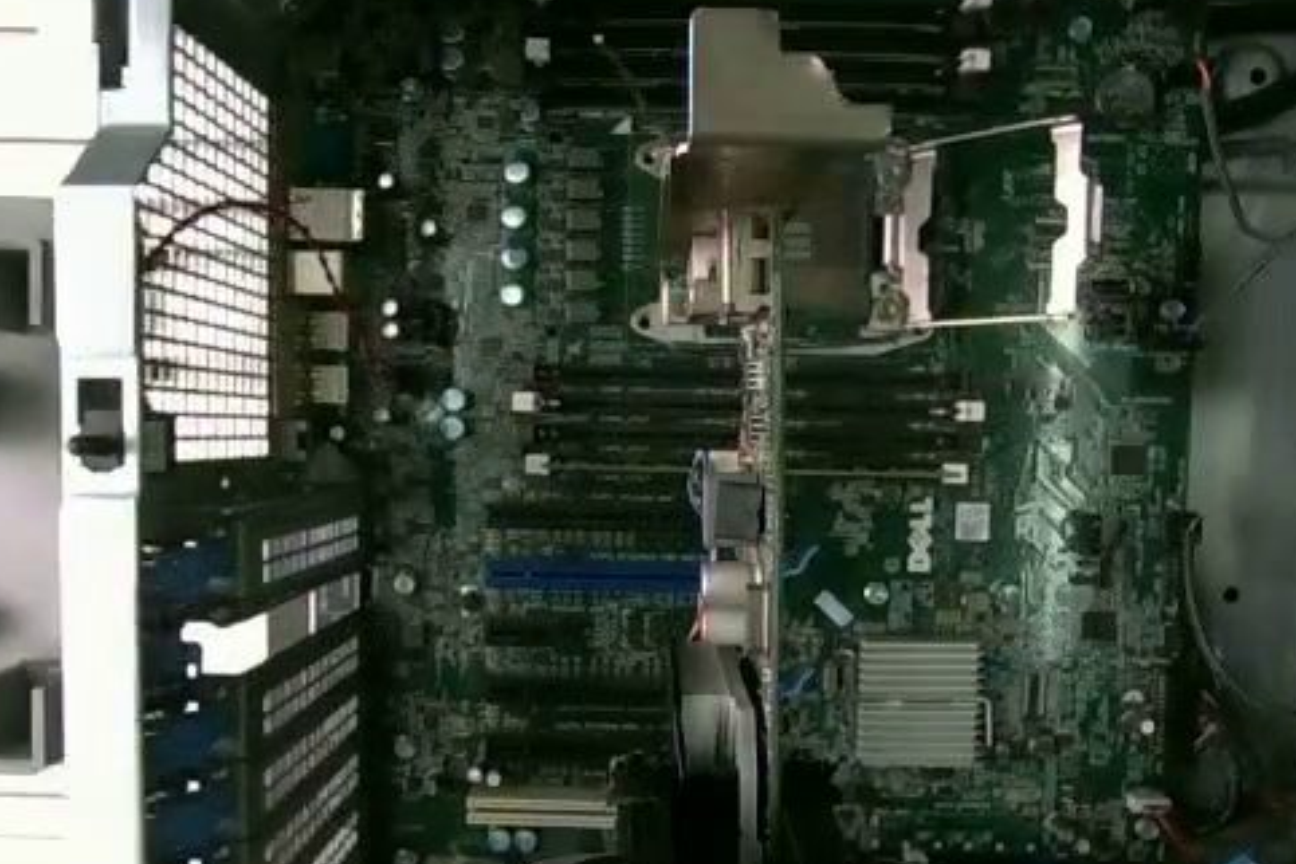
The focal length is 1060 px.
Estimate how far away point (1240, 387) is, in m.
0.38
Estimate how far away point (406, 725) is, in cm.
37.3
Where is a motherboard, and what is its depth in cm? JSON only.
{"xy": [959, 395], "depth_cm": 36.1}
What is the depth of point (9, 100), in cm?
38.3
